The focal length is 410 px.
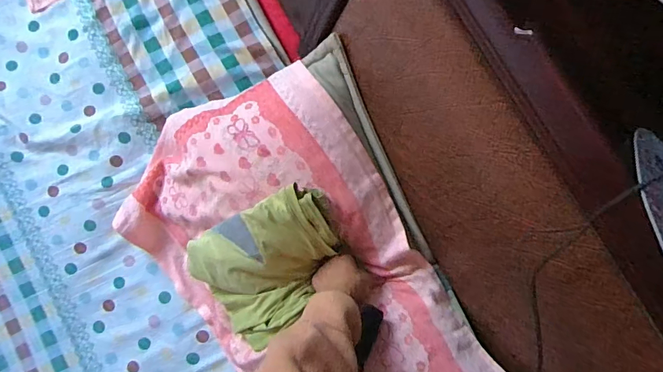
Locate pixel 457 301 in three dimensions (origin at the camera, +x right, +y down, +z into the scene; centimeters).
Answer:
(19.2, 17.7, 62.8)

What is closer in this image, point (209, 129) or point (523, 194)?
point (523, 194)

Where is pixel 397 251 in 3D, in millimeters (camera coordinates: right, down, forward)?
(98, 98, 614)

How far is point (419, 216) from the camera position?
2.046 feet

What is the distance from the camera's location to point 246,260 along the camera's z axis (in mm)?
602

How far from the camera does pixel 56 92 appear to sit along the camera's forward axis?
0.809m

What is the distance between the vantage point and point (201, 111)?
0.678 metres

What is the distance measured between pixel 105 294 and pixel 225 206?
13.49 inches

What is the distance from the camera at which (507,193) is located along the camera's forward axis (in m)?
0.471

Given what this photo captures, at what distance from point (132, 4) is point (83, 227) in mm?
443

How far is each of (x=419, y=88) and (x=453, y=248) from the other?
238 millimetres

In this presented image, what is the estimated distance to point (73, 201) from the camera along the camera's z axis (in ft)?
2.583

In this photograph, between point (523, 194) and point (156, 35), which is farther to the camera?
point (156, 35)

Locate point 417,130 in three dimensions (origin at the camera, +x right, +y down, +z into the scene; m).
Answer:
(0.114, -0.074, 0.545)

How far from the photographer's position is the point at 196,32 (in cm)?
78.5

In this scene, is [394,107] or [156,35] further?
[156,35]

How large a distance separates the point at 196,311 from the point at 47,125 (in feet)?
1.561

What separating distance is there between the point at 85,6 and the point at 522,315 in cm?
94.0

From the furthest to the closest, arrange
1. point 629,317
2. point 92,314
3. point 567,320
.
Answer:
point 92,314, point 567,320, point 629,317

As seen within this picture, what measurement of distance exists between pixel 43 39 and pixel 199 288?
598 millimetres

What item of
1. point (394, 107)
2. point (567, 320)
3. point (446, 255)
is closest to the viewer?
point (567, 320)

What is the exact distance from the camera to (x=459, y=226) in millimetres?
565

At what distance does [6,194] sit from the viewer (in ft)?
2.651
